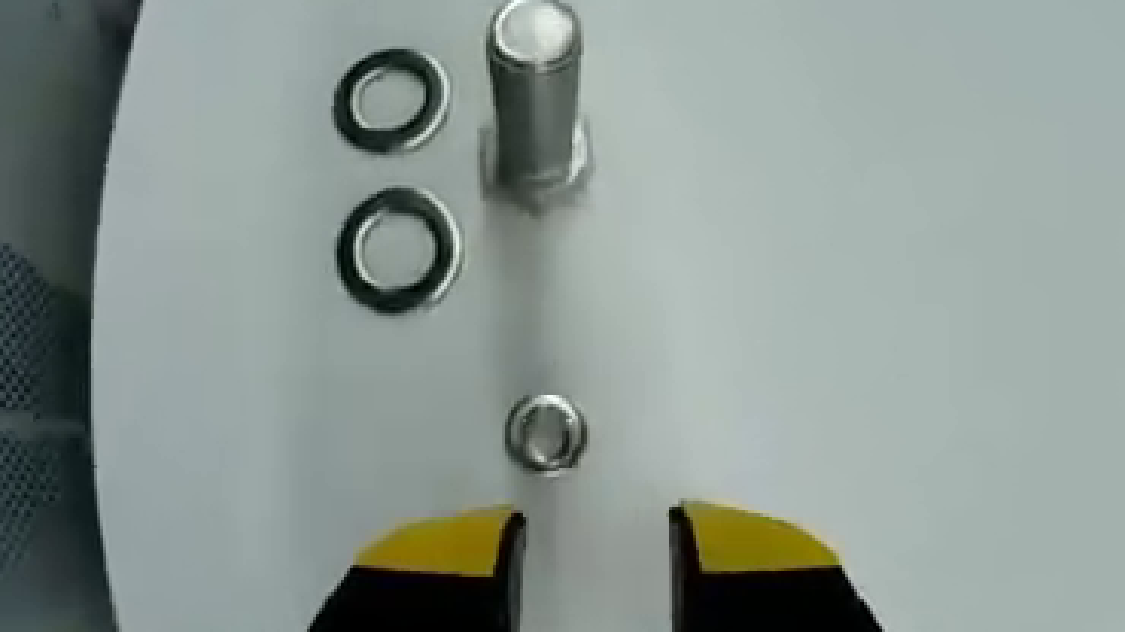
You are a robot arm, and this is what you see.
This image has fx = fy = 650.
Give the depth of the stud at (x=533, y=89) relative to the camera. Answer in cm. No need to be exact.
13 centimetres.

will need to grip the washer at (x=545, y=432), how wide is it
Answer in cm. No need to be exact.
2 centimetres.

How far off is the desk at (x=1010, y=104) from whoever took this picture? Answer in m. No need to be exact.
0.20 metres.

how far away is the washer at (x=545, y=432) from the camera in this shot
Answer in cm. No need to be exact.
16 centimetres.

